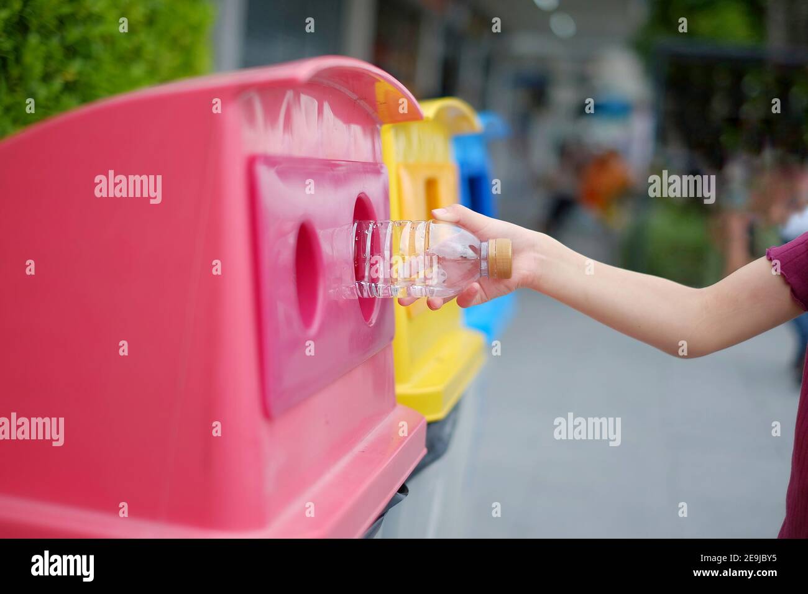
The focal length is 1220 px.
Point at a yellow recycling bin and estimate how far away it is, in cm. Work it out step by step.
Pixel: (413, 197)
Edges: (425, 102), (435, 420)
Size in pixels = sqrt((435 - 425)**2 + (420 - 102)**2) = 318 px
Actual size ~ 38.2 cm
Depth = focal length * actual size / size in pixels = 1220 * 38.2 / 318 = 146.6 cm
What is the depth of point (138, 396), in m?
1.02
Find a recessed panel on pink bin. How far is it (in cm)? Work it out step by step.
Pixel: (314, 272)
Edges: (304, 396), (317, 161)
Size in pixels = sqrt((317 - 304)**2 + (396 - 161)**2) = 235 px
Actual size ~ 21.3 cm
Depth = focal length * actual size / size in pixels = 1220 * 21.3 / 235 = 110.6 cm
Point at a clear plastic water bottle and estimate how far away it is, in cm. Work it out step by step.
Pixel: (422, 258)
Edges: (354, 258), (511, 260)
Size in pixels = sqrt((511 - 354)**2 + (260 - 258)**2) = 157 px
Actual size ~ 16.8 cm
Depth = focal length * actual size / size in pixels = 1220 * 16.8 / 157 = 130.5 cm
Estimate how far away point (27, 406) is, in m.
1.06
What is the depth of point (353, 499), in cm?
106.0
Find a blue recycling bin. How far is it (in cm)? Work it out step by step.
Pixel: (485, 205)
Edges: (478, 113), (490, 343)
Size in pixels = sqrt((490 - 478)**2 + (343 - 113)**2) = 230 px
Actual size ~ 38.7 cm
Depth = focal length * actual size / size in pixels = 1220 * 38.7 / 230 = 205.3 cm
